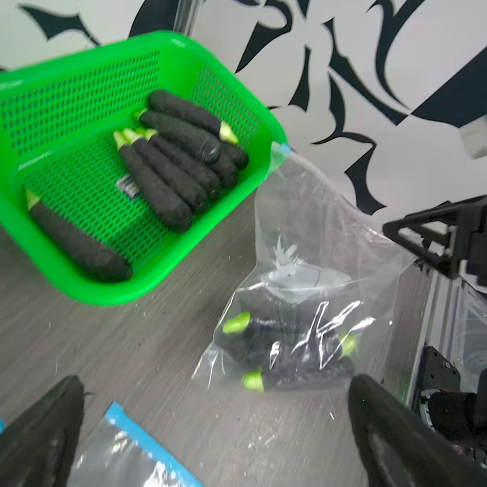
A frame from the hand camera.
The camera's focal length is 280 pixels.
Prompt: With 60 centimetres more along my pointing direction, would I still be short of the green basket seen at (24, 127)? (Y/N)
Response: N

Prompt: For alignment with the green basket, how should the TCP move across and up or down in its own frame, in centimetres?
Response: left: 22.2 centimetres, up: 4.9 centimetres

